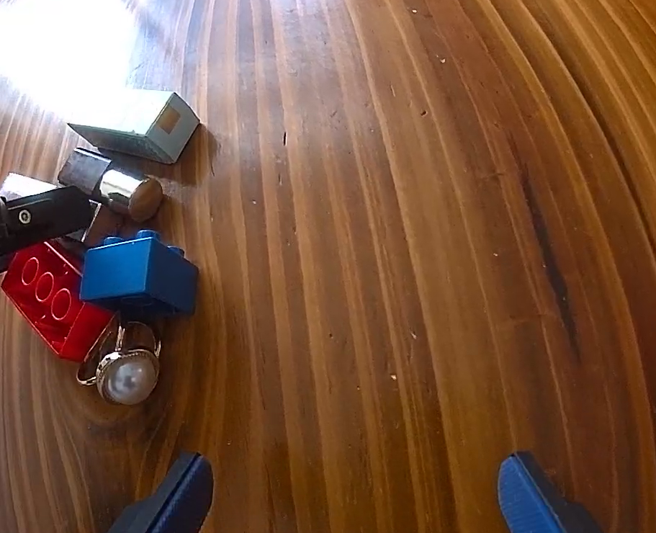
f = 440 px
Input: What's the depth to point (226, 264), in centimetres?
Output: 16.1 centimetres
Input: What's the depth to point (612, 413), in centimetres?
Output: 11.2 centimetres
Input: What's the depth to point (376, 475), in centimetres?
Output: 12.4 centimetres
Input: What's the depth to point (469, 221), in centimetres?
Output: 14.4 centimetres
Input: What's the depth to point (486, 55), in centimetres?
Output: 16.7 centimetres
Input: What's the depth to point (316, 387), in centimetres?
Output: 13.8 centimetres
